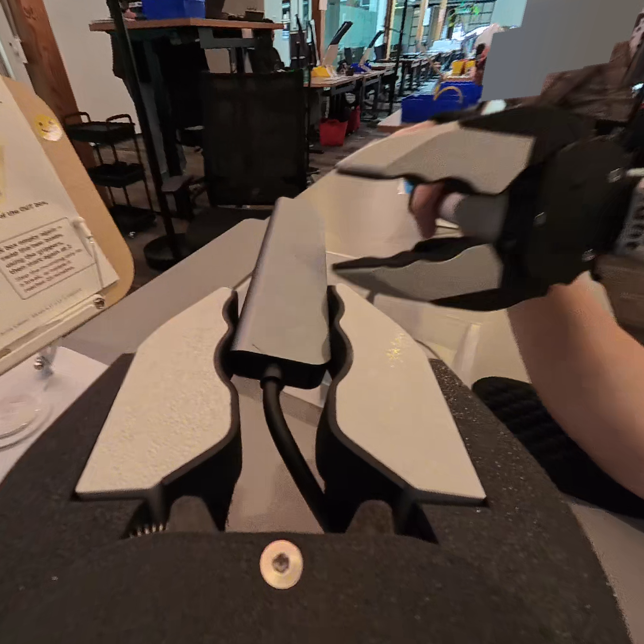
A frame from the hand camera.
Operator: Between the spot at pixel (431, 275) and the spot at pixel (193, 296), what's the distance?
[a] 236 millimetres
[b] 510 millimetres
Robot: [b]
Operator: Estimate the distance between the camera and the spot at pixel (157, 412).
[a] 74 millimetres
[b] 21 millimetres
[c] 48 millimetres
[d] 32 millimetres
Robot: [a]
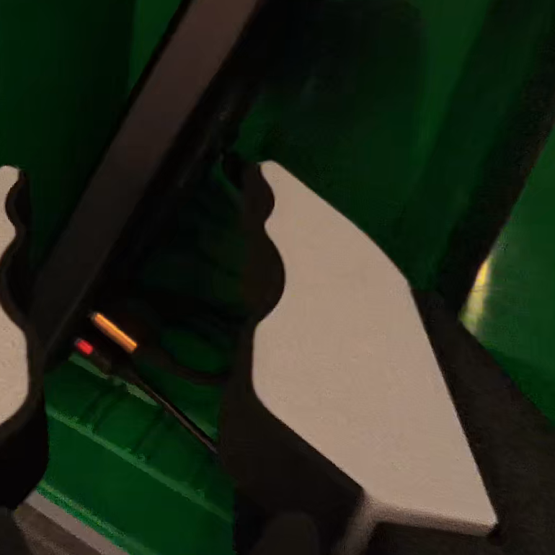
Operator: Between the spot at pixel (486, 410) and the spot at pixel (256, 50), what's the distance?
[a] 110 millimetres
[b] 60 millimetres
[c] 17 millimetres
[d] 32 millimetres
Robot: [a]
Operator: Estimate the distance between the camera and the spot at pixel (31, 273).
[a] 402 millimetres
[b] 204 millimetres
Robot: [b]
